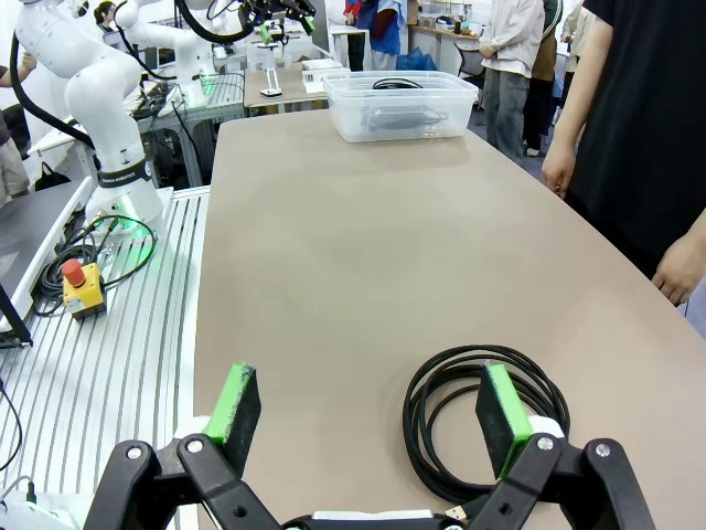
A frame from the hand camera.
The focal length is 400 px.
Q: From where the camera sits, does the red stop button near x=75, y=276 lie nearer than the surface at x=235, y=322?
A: Nope
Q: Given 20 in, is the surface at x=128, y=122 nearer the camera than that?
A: Nope
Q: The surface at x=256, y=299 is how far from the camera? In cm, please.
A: 45.0 cm
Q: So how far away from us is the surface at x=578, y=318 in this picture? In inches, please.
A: 16.4 in
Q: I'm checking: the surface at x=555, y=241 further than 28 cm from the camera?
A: Yep
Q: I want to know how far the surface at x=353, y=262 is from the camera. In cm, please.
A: 50.2 cm
